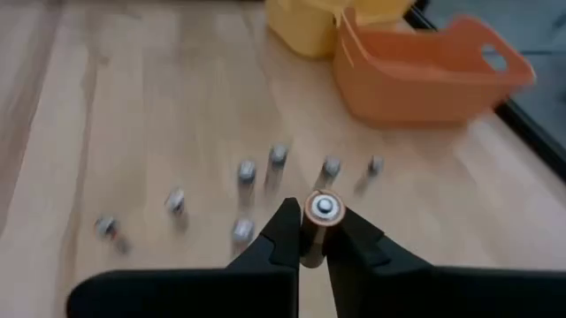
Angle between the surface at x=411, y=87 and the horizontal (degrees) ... 83
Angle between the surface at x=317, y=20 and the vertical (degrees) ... 12
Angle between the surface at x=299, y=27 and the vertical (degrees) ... 10
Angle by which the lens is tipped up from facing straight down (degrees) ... 38
